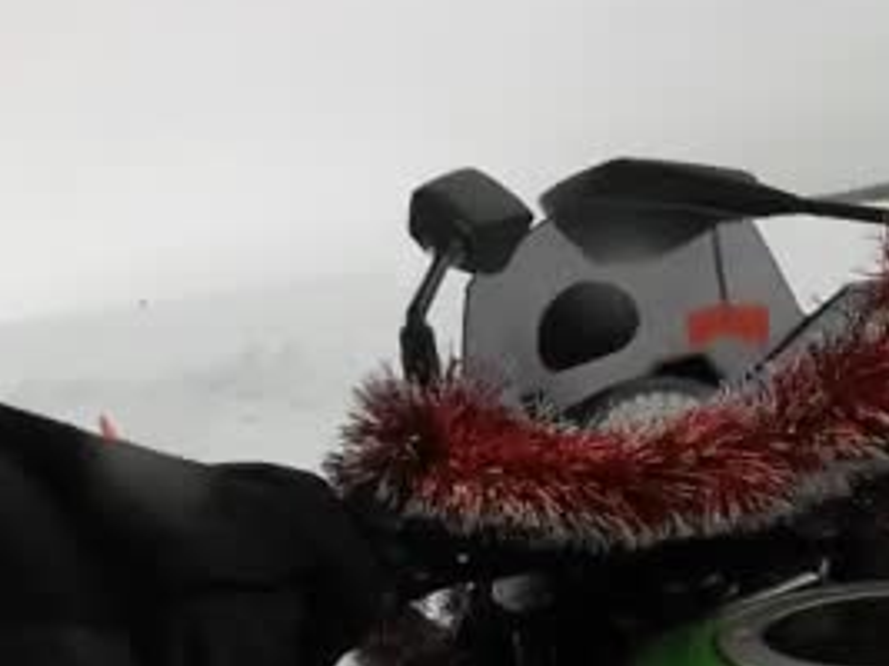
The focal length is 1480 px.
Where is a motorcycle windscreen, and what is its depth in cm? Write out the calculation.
Pixel: (627, 304)
Edges: (467, 328), (787, 284)
Size in the image = √((787 - 467)² + (328 - 284)²) = 323 px
True size ≈ 24.7 cm
Distance = focal length · true size / size in the image = 1480 · 24.7 / 323 = 113.2 cm
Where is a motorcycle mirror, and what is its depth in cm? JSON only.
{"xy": [697, 191], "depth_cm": 103.8}
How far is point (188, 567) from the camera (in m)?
0.652
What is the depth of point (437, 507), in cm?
77.4
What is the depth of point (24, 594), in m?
0.563
